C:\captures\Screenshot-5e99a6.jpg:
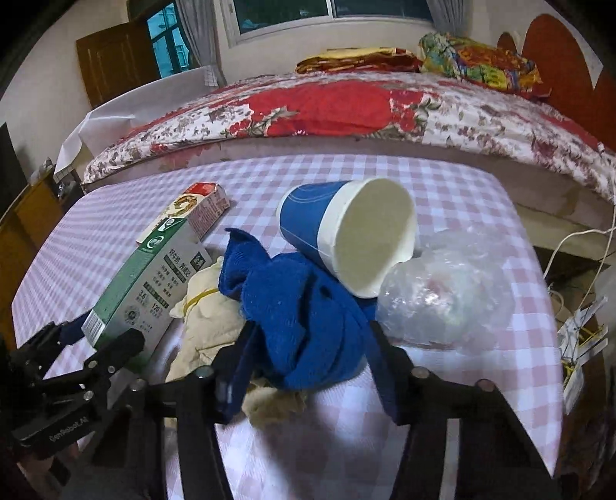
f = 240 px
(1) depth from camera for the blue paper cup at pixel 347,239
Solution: 0.113 m
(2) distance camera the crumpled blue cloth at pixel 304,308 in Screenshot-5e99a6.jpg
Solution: 0.114 m
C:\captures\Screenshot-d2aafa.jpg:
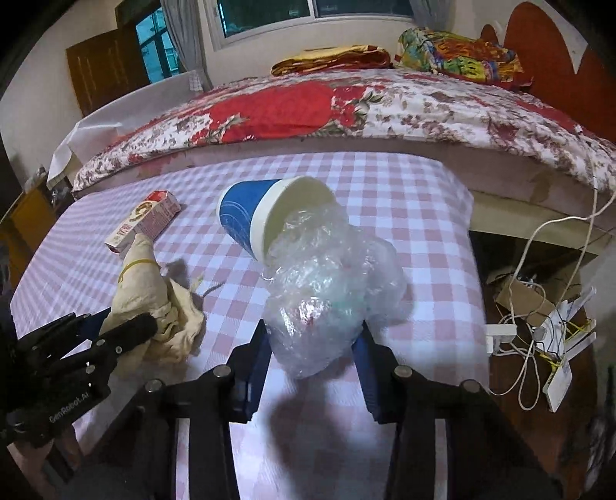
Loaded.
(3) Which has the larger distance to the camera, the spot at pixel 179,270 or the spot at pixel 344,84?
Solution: The spot at pixel 344,84
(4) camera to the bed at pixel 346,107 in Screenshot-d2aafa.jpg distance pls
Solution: 0.294 m
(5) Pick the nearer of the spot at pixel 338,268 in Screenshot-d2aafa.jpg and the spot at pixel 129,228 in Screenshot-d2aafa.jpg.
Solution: The spot at pixel 338,268 in Screenshot-d2aafa.jpg
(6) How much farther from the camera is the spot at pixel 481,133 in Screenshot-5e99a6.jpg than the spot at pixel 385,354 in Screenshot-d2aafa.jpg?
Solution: 0.153 m
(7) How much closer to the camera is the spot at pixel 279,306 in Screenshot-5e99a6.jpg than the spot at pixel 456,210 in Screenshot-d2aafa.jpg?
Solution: 0.094 m
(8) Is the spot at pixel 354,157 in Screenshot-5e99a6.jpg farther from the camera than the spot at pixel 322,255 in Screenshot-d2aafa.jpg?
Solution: Yes
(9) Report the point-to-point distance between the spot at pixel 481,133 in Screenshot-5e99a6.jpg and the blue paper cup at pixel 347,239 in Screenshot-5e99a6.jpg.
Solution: 0.323 m
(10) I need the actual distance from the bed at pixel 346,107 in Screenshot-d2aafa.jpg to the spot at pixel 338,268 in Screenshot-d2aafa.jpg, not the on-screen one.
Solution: 0.302 m
